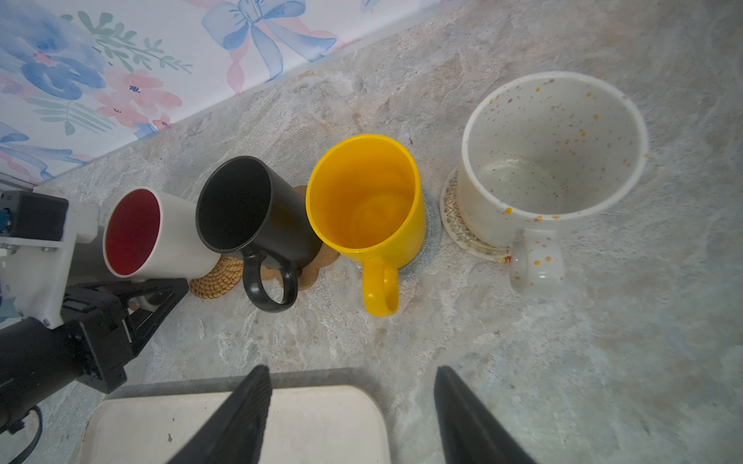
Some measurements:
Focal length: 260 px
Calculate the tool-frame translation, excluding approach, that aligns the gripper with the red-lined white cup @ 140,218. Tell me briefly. You'd move 226 millimeters to the left and 27 millimeters down.
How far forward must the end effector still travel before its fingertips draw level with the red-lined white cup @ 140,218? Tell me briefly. 200 millimeters.
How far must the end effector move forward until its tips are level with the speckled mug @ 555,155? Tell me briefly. Around 146 millimeters to go.
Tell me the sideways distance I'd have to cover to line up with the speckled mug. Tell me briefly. That's 165 millimeters to the right.
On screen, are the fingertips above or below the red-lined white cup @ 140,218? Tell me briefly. In the image, the fingertips are below the red-lined white cup @ 140,218.
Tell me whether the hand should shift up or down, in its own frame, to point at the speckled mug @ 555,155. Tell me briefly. It's up.
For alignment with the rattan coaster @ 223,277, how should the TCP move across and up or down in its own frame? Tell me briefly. You'd move 155 millimeters to the left and 105 millimeters down.
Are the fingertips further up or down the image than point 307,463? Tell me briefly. The fingertips are further up in the image.
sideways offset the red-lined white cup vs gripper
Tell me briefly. Looks like 226 millimeters to the left.
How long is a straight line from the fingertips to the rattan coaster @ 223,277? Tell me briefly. 278 millimeters from the fingertips.
